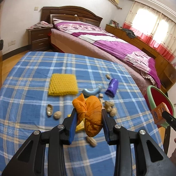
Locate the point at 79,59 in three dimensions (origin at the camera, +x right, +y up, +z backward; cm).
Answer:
(-4.0, 13.4, -37.6)

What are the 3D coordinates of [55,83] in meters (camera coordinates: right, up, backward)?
(-0.090, 0.012, -0.223)

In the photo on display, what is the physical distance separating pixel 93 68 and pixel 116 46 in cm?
94.0

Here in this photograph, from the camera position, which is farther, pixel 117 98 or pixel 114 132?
pixel 117 98

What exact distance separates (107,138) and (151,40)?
3.520 metres

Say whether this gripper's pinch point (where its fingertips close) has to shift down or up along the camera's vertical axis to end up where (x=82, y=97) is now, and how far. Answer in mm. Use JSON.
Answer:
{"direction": "up", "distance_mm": 23}

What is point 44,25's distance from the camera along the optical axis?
1.075 m

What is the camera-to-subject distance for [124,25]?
240.3cm

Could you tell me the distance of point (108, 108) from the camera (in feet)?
0.707

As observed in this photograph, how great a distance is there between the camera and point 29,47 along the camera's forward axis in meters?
1.216

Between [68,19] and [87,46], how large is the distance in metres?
1.363

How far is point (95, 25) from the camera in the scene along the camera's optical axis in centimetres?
221.1

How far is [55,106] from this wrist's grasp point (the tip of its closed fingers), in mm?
106

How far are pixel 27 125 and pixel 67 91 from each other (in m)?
0.140

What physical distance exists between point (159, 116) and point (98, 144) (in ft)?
0.580

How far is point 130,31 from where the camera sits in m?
2.286

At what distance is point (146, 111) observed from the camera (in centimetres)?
26.4

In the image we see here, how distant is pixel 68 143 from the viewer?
62mm

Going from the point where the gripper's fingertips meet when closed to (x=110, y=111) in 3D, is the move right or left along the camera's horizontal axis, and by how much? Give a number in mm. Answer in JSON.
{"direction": "right", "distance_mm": 58}

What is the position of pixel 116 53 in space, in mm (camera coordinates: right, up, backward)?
(299, 369, -806)

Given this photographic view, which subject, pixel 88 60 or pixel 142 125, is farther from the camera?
pixel 88 60

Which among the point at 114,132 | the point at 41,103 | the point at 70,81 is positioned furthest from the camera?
the point at 70,81

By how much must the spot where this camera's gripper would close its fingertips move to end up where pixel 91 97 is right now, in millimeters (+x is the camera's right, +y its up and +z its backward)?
(2, 22, 1)

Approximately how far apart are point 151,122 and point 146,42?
3303 mm

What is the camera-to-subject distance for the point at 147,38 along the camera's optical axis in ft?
6.925

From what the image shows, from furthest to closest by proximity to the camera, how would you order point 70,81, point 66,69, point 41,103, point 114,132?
point 66,69 → point 70,81 → point 41,103 → point 114,132

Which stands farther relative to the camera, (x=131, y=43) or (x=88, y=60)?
(x=131, y=43)
